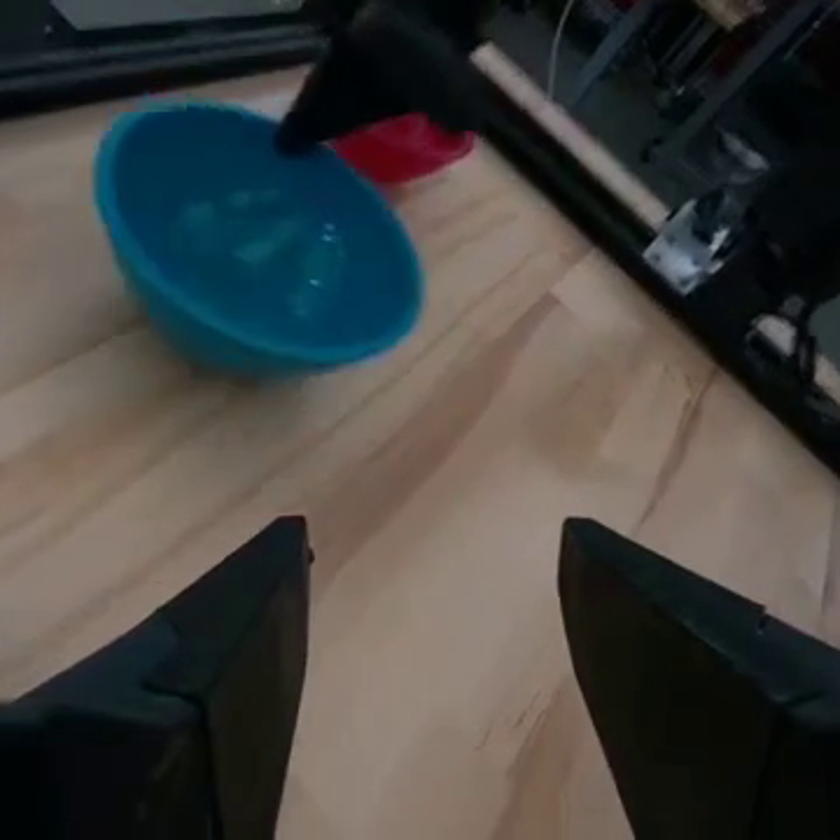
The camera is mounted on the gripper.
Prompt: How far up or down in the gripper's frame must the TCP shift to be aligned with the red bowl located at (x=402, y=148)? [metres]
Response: Shift 0.06 m up.

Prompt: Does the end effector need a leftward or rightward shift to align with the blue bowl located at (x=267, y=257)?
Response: My answer: left.

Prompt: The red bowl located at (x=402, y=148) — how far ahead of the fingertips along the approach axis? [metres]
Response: Estimated 0.41 m.

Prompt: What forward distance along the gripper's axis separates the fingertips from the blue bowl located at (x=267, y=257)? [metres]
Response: Around 0.28 m to go.

